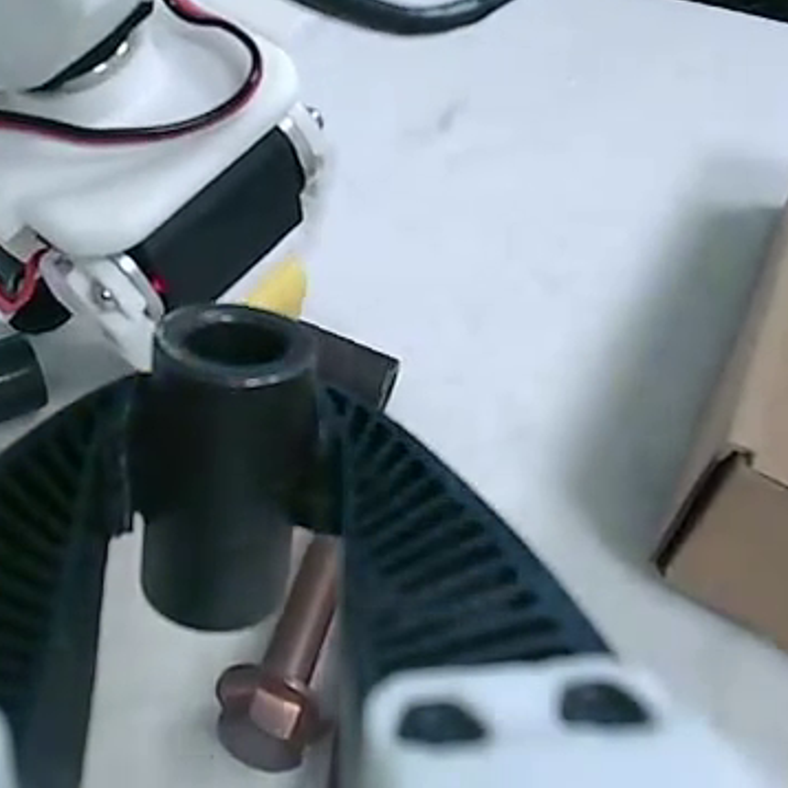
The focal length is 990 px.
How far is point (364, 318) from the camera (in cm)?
27.2
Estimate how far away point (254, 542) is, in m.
0.113
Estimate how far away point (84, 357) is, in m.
0.246
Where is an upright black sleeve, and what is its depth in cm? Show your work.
Position in the image: (232, 538)
Edge pixels: (219, 303), (233, 631)
Size in the image = √((233 − 219)² + (631 − 303)²) = 328 px
True size ≈ 3.9 cm
Depth = focal length × true size ÷ size in the image = 990 × 3.9 ÷ 328 = 11.8 cm
